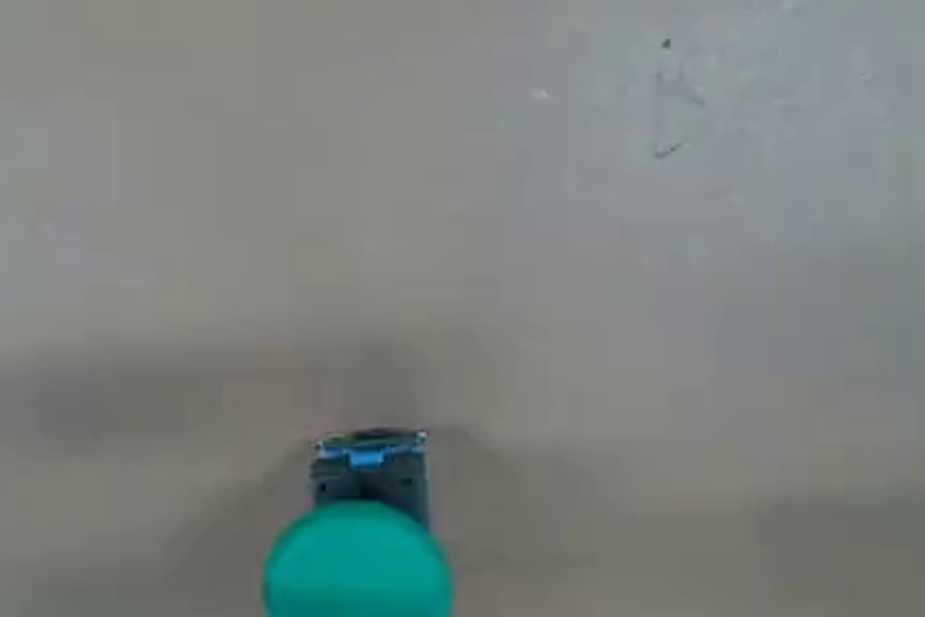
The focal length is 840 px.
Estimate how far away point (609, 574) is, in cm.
24.1
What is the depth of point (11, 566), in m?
0.250
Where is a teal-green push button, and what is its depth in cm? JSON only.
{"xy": [359, 577], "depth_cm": 16.7}
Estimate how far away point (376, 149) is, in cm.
23.1
